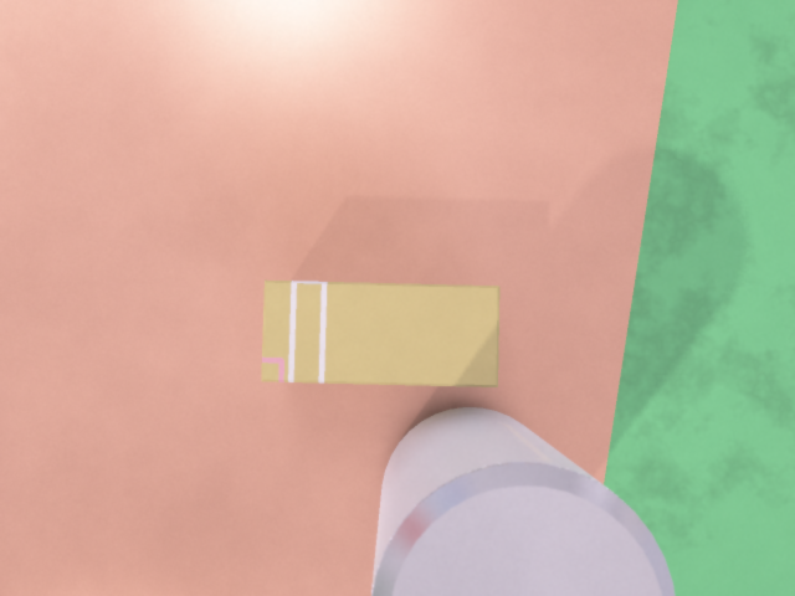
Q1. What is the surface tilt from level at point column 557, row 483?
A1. roughly 43°

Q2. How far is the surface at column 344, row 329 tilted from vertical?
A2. roughly 90°

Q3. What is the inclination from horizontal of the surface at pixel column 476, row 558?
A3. roughly 0°

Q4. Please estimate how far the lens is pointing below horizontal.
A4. roughly 87°

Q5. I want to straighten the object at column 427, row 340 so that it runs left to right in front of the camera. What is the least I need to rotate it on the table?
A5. roughly 1°

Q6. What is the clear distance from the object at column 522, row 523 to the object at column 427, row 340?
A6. roughly 1 centimeter

